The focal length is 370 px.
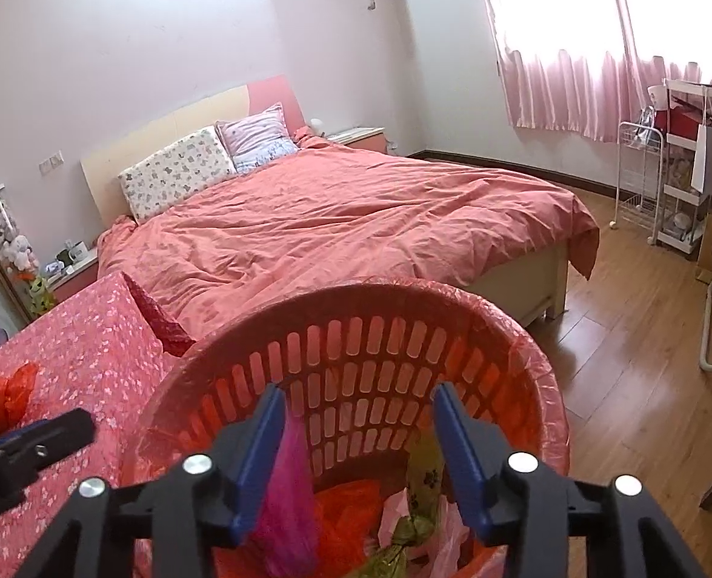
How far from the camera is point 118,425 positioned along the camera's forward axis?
0.228 meters

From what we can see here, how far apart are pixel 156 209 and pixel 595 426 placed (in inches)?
88.07

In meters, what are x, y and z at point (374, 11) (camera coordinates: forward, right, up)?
(2.403, 0.138, 2.254)

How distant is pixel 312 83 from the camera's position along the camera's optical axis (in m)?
2.425

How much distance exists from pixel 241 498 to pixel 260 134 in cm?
239.7

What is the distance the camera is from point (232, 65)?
2082 millimetres

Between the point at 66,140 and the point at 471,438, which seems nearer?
the point at 471,438

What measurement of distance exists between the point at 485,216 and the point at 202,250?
892 mm

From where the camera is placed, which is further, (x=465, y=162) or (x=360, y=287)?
(x=465, y=162)

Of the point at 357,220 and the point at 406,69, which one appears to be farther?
the point at 406,69

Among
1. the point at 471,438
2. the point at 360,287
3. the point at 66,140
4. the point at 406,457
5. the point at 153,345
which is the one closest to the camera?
the point at 471,438

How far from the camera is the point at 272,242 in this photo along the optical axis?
1087 millimetres

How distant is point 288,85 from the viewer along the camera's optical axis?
2.290 metres

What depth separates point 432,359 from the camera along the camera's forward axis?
0.303 meters

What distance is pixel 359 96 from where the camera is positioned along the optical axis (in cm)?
265.0

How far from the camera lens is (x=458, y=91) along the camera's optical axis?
2.476m

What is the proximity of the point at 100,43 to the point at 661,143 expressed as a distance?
3.090 metres

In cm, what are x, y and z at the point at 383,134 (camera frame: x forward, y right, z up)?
(245.3, 19.2, 108.5)

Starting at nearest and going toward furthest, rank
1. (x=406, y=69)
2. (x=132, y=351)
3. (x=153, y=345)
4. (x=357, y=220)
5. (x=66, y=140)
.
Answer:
1. (x=132, y=351)
2. (x=153, y=345)
3. (x=357, y=220)
4. (x=66, y=140)
5. (x=406, y=69)

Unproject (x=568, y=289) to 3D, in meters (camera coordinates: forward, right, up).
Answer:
(1.297, 0.832, 0.003)

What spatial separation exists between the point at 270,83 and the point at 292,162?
2.565 ft

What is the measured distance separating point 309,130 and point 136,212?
49.30 inches

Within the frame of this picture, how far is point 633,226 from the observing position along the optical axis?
1.539m
